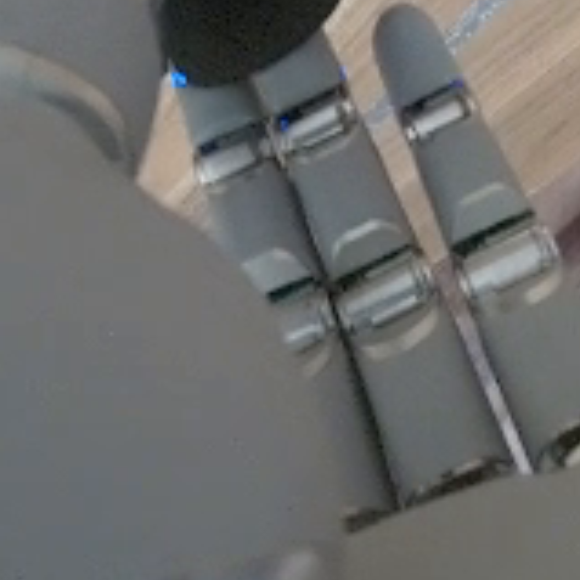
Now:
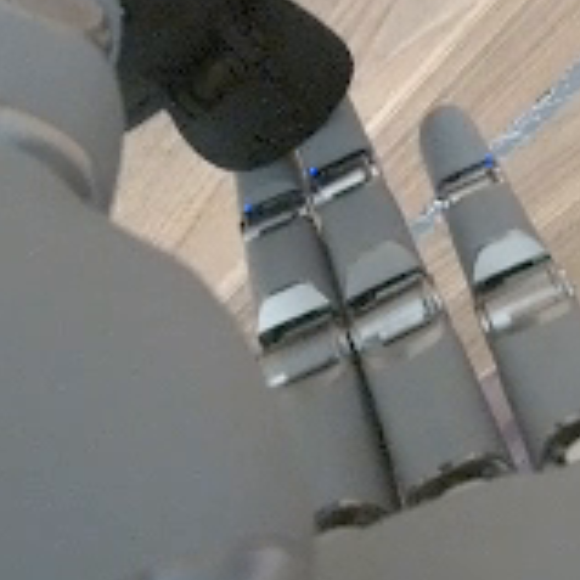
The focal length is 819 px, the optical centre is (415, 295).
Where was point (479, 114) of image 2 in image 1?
out of view
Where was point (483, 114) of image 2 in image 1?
out of view
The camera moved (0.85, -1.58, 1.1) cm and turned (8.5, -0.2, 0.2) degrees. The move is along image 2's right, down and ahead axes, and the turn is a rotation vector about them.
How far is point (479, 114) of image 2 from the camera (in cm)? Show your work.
Same point in image 1: out of view, so can't triangulate
Depth: about 34.7 cm
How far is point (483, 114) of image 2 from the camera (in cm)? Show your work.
Same point in image 1: out of view, so can't triangulate
Depth: about 34.8 cm
